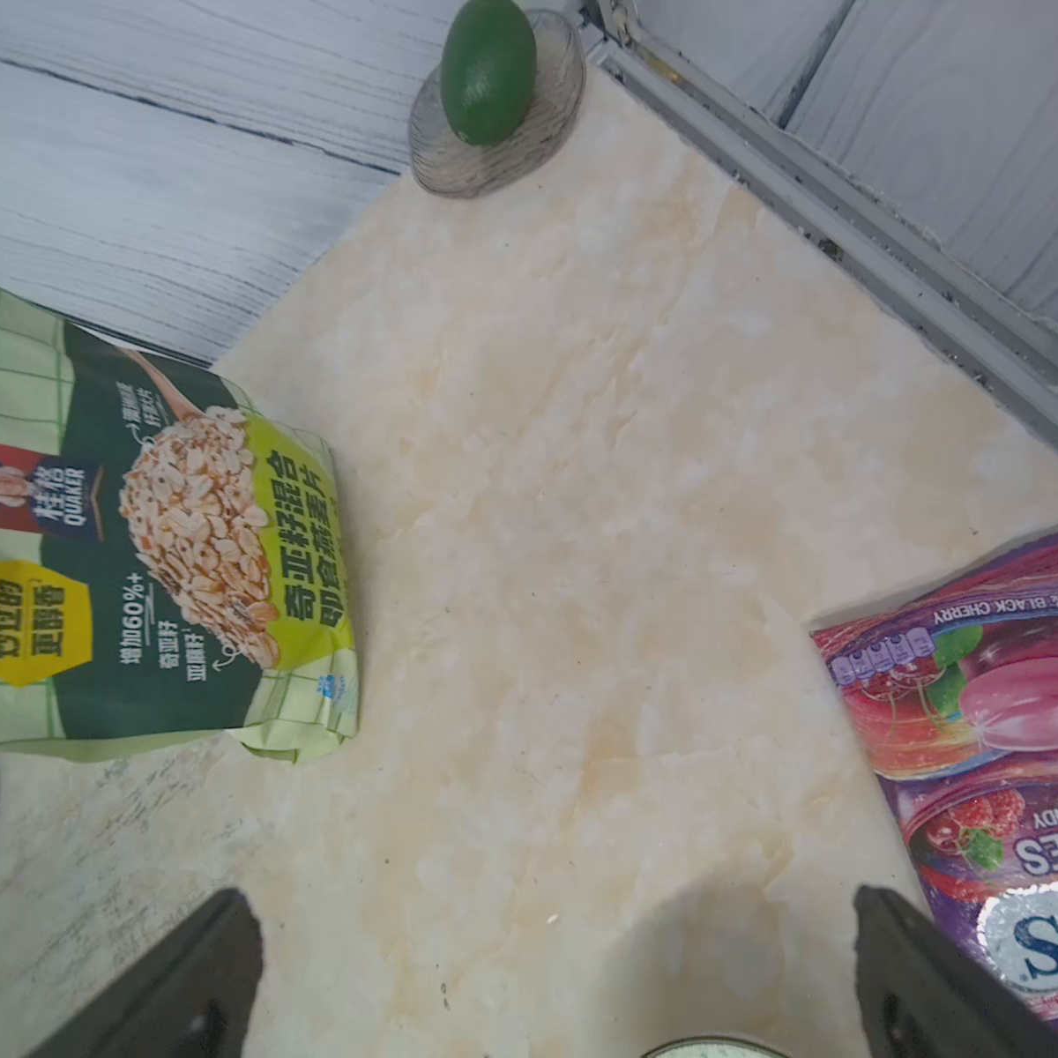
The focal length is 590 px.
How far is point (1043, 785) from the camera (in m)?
0.211
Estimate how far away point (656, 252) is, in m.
0.361
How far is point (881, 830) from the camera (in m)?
0.252
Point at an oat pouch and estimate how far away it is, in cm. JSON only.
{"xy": [118, 604], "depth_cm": 26.0}
